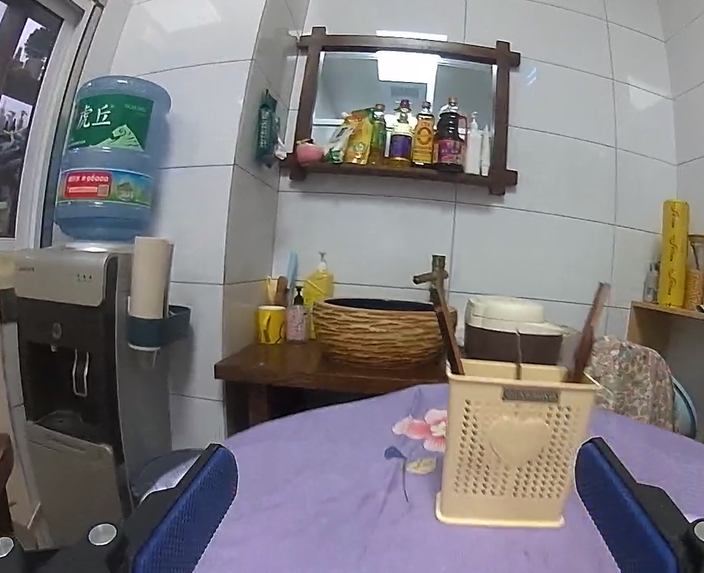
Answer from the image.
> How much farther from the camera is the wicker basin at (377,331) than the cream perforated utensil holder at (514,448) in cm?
Roughly 61 cm
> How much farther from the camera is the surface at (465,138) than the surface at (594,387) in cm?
Roughly 92 cm
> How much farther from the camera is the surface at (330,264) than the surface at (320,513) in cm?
Roughly 102 cm
